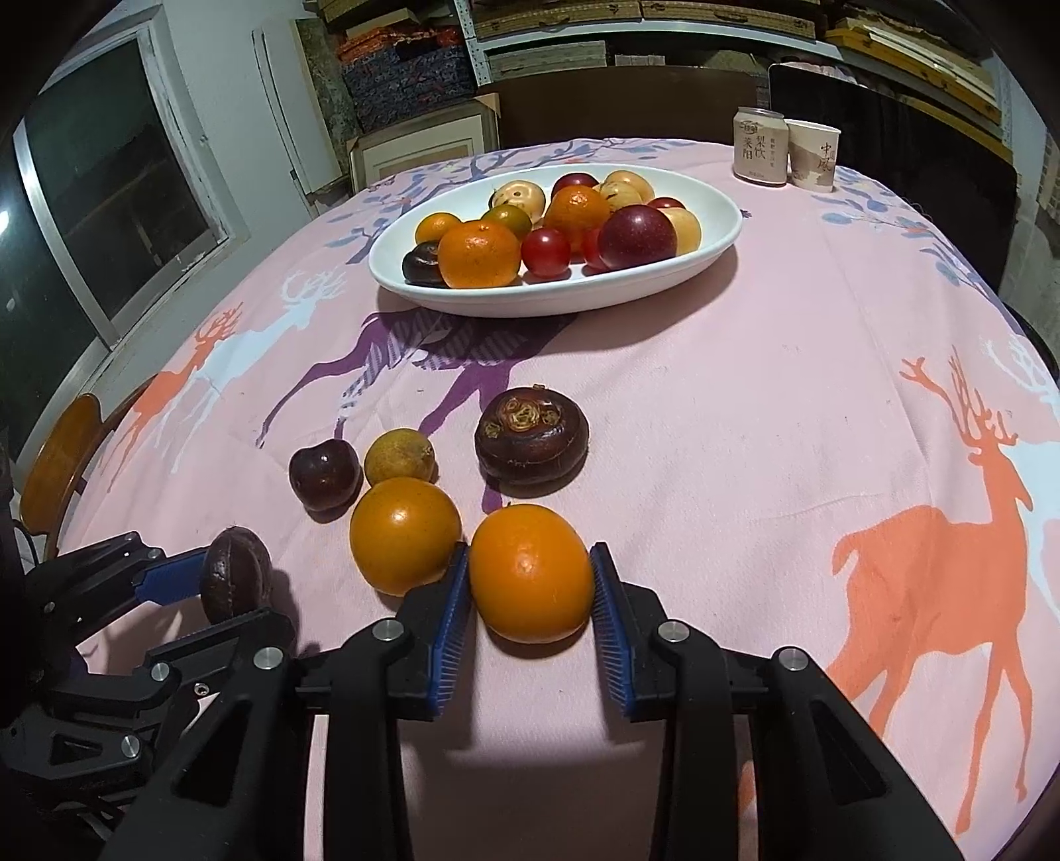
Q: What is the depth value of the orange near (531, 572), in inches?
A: Approx. 3.9 inches
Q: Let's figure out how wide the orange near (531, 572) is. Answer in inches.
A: Approx. 1.3 inches
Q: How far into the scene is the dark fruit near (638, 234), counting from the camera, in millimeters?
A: Approx. 164 millimeters
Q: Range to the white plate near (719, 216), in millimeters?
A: Approx. 219 millimeters
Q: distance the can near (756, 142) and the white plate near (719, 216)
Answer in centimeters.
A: Approx. 21.9 centimeters
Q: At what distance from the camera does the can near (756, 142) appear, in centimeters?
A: Approx. 29.1 centimeters
